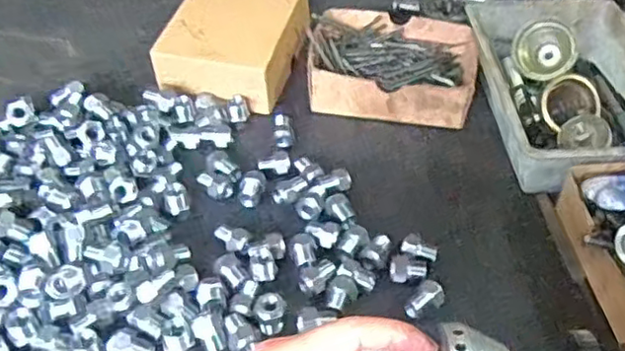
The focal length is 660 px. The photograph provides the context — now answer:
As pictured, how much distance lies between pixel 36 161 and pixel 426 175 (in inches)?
13.89

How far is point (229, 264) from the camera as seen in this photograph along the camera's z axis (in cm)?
52.8

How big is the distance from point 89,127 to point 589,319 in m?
0.469

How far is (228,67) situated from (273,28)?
6.8 cm

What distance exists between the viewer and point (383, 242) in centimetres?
54.4

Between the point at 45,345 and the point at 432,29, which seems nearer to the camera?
the point at 45,345

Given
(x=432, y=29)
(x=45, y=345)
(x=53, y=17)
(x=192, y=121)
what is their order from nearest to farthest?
(x=45, y=345) < (x=192, y=121) < (x=432, y=29) < (x=53, y=17)

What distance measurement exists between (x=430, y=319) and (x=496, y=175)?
0.607 ft

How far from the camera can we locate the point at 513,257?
1.816 feet

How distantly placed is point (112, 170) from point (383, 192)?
0.243 m

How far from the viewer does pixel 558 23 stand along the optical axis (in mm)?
693

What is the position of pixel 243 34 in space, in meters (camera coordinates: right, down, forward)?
(-0.068, -0.143, 0.675)

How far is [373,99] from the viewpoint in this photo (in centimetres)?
64.8

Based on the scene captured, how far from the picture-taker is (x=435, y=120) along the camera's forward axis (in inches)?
25.99

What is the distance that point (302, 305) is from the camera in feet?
1.640

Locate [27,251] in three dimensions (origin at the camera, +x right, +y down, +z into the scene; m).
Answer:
(-0.214, 0.058, 0.523)

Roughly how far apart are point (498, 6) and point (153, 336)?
50.8 cm

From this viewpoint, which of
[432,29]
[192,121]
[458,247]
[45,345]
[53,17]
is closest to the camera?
[45,345]

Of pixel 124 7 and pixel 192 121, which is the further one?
pixel 124 7

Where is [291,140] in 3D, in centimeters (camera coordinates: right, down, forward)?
(-1.9, -3.4, 64.3)

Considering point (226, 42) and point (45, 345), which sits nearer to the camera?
point (45, 345)

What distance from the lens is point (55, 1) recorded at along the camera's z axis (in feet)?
2.677

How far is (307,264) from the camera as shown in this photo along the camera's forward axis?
20.77 inches
